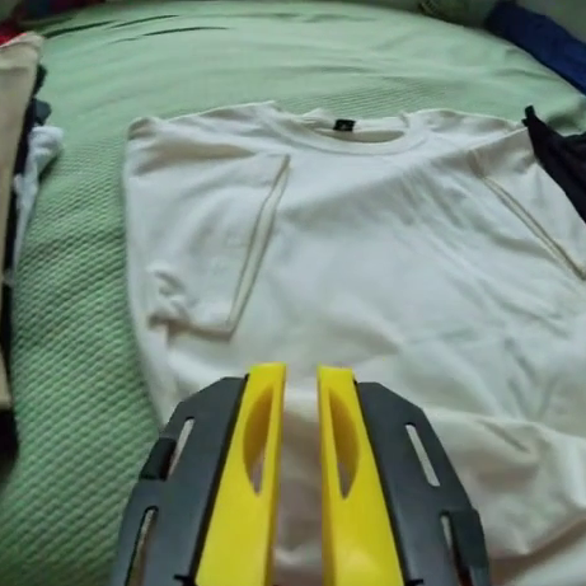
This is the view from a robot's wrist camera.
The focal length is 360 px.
1. How far apart are point (531,233) and point (465,216) in real space, point to point? (in cm) Leave out the unit.
8.2
2. Which is farther out, point (558,266) or point (251,107)?
point (251,107)
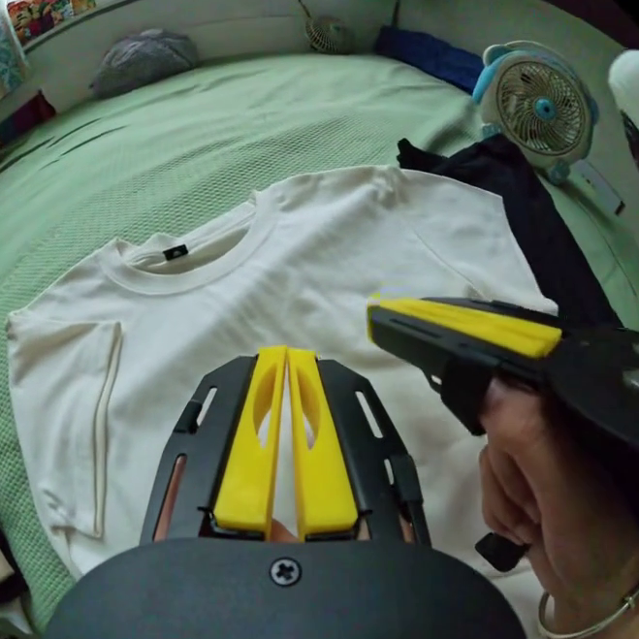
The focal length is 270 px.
3. How far apart are point (459,451) and point (80,333) in real space, point to point? (in cm) Leave out the unit.
36.3
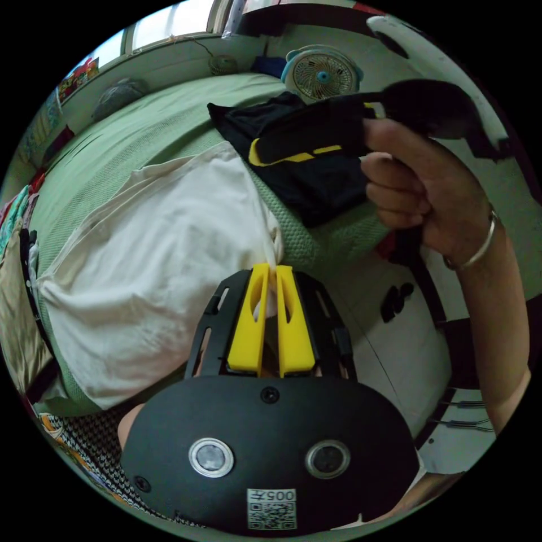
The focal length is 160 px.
4. How far apart are point (304,169) and point (397,298) in real space, point to point? (in cm) Leave out the unit.
100.1
